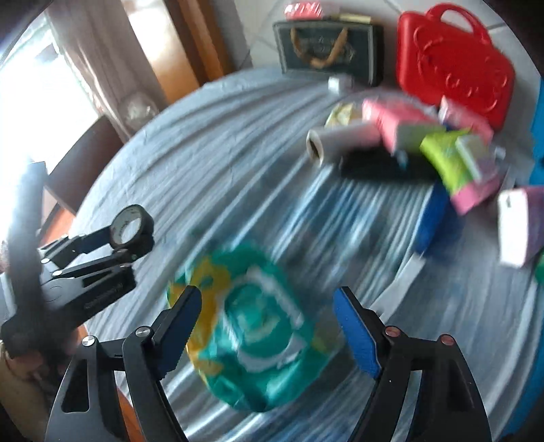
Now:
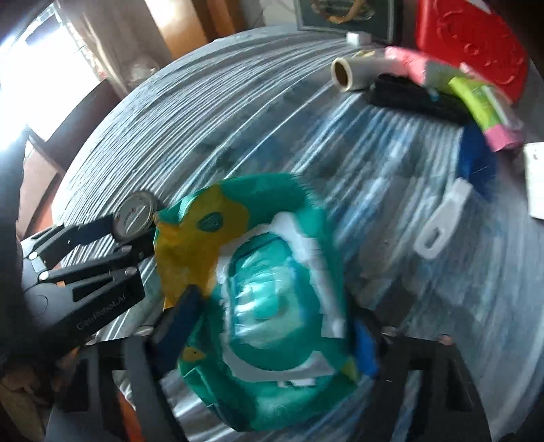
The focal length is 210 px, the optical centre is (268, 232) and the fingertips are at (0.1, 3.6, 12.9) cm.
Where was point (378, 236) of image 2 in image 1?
[330, 319]
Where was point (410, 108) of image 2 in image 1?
[380, 176]
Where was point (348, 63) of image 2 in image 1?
[320, 139]
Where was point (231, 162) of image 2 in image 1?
[216, 248]
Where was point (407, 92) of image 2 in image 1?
[376, 163]
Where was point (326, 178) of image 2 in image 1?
[292, 268]
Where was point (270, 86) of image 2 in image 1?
[251, 159]
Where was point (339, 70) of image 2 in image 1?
[312, 146]
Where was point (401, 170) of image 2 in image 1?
[359, 252]
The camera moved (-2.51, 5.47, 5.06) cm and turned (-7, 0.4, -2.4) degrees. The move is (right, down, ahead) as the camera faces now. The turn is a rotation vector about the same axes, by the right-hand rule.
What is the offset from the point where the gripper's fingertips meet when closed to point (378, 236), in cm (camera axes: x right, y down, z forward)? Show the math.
Match in image 1: (330, 319)
Lens distortion: too large to triangulate
Depth ≈ 13.0 cm
Right of the camera ≈ 7.6 cm
Down from the camera ≈ 0.3 cm
Offset = (right, down, depth) - fingertips = (7.6, 0.3, 13.0) - (0.1, 3.6, 12.9) = (7.5, -3.3, 0.1) cm
Would the fingertips close on that exact spot? no
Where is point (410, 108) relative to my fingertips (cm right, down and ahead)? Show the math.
Match in image 1: (380, 176)
Lens distortion: too large to triangulate
Depth ≈ 17.3 cm
Right of the camera ≈ 16.9 cm
Down from the camera ≈ -14.7 cm
Offset = (right, down, depth) - fingertips = (16.9, -14.7, 17.3) - (0.1, 3.6, 12.9) = (16.8, -18.3, 4.4) cm
Would the fingertips close on that exact spot? no
